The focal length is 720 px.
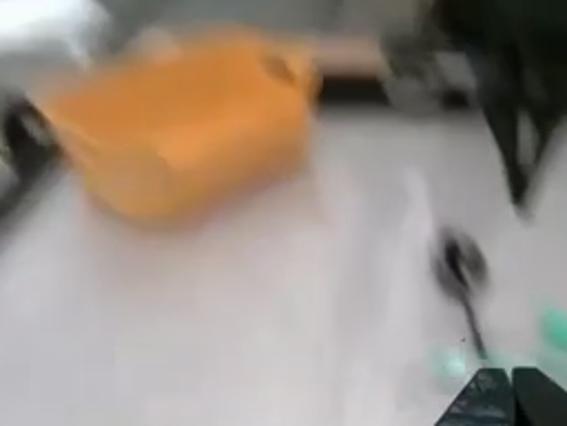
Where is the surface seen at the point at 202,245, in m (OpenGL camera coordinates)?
(-0.059, -0.026, -0.576)

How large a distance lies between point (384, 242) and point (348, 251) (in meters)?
0.03

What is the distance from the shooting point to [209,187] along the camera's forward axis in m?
0.61

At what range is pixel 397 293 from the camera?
1.655 feet

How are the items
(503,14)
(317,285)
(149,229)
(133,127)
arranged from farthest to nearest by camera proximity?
(133,127) → (149,229) → (317,285) → (503,14)

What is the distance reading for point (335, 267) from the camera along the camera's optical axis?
21.18 inches

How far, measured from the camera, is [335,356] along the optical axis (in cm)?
46.4

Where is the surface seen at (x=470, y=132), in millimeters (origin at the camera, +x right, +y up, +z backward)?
(178, 78, -677)

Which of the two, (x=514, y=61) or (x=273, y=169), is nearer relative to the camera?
(x=514, y=61)

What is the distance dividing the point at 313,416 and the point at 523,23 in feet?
0.84

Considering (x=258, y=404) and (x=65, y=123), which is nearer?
(x=258, y=404)

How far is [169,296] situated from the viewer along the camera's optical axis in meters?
0.53

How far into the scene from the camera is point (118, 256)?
22.73 inches

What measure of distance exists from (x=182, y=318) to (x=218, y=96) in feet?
0.94

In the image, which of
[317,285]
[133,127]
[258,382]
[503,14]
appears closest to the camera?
[503,14]

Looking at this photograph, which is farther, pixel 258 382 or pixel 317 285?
pixel 317 285

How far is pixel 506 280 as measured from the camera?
501 mm

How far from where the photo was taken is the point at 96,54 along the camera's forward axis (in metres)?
1.75

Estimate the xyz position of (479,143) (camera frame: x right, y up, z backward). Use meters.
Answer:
(0.182, 0.066, -0.660)

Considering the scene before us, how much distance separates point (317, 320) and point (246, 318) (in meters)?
0.05

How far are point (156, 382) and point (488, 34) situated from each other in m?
0.29

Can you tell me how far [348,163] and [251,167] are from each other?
86 mm

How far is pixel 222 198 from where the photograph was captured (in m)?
0.62
